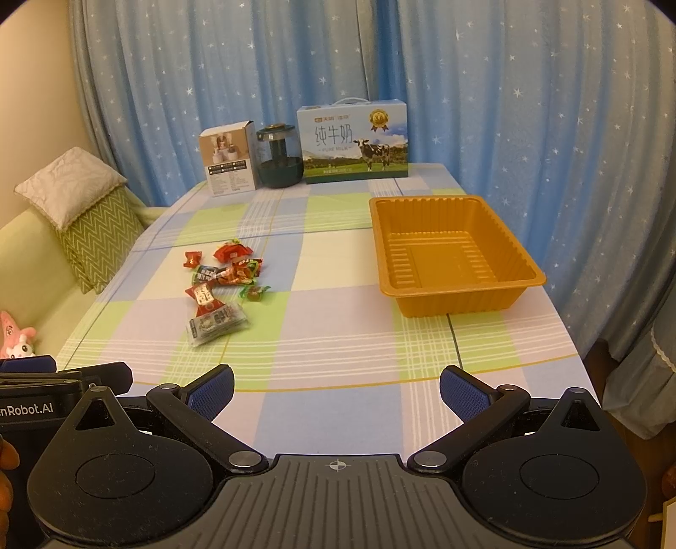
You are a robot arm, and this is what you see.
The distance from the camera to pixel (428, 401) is 31 cm.
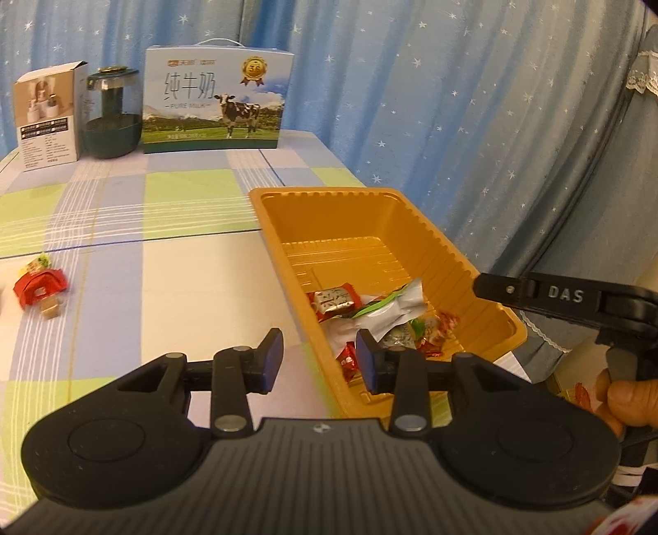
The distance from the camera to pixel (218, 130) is 52 cm.
